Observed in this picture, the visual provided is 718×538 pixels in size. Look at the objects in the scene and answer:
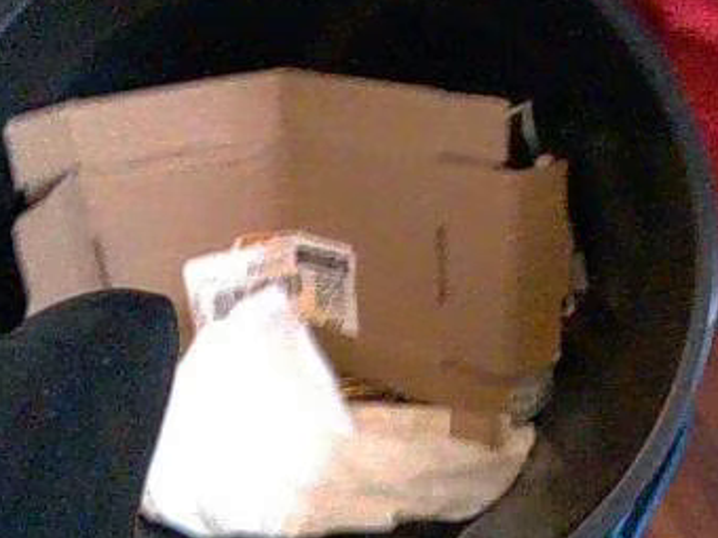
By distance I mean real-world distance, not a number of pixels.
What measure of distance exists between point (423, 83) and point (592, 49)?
104 mm

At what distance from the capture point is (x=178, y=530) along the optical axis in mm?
331

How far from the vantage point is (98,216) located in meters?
0.387

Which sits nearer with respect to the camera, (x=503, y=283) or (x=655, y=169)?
(x=655, y=169)

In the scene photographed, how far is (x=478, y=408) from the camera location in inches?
15.91

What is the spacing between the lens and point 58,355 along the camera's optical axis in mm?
80

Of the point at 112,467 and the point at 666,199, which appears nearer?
the point at 112,467

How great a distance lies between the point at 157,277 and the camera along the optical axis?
0.408 metres

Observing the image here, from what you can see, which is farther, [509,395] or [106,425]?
[509,395]

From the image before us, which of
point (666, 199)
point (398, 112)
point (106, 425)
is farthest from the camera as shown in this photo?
point (398, 112)

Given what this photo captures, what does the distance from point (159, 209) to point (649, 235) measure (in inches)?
8.61

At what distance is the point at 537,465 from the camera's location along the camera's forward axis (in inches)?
14.44

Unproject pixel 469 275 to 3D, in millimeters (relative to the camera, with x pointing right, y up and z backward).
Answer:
(53, -3, -402)

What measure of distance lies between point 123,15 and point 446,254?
6.89 inches

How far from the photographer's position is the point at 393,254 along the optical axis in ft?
1.380

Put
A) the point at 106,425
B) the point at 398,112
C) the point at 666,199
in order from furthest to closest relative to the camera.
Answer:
the point at 398,112
the point at 666,199
the point at 106,425

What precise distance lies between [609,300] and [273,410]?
0.155 m

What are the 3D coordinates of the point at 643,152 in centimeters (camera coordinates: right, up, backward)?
(11.2, 4.6, -32.9)

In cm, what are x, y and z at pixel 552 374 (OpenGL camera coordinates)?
(9.1, -5.0, -39.8)

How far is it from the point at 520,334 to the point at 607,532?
13.6cm

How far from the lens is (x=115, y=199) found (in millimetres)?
389

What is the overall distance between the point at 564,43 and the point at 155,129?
0.602ft

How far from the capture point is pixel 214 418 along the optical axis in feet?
1.216
